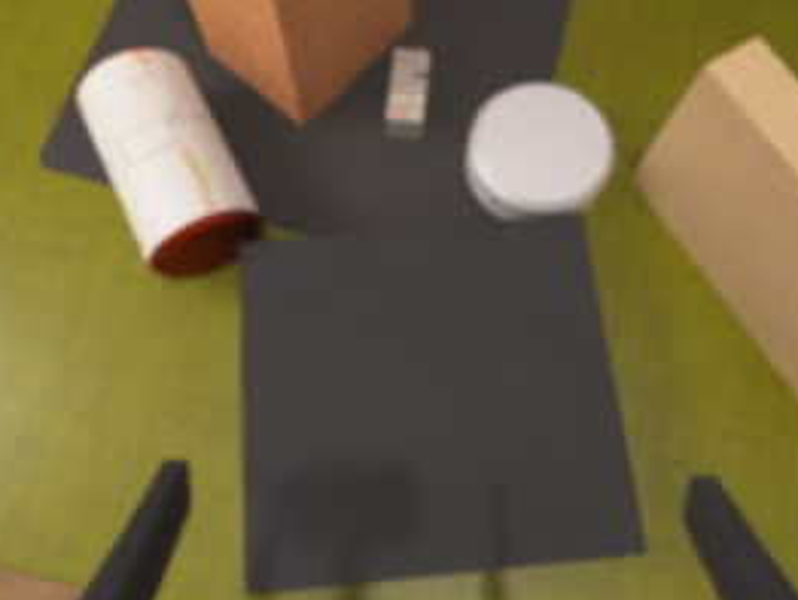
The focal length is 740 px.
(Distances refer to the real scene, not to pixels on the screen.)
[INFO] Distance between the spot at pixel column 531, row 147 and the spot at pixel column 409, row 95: 0.083 m
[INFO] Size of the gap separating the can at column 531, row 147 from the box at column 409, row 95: 0.030 m
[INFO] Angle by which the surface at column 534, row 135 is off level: 0 degrees
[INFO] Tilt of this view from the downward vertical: 16 degrees
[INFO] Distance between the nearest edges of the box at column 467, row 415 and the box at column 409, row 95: 0.074 m
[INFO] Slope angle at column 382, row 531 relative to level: 0 degrees
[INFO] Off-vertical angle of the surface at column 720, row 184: 0 degrees
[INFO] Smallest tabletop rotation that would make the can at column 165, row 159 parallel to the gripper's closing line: 60 degrees
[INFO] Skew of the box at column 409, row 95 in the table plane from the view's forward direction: 6 degrees
